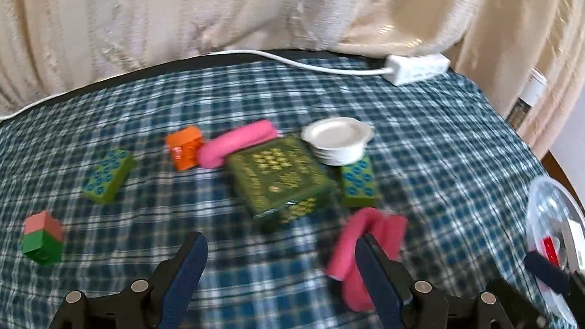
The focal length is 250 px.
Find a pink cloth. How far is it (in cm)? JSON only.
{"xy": [212, 153], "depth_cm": 19.6}
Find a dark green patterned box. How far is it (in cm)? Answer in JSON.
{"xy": [282, 184], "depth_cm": 18.2}
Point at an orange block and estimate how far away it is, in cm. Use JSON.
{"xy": [183, 144], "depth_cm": 20.8}
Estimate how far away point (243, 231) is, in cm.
18.9
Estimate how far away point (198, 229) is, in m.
0.19
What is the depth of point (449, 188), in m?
0.22
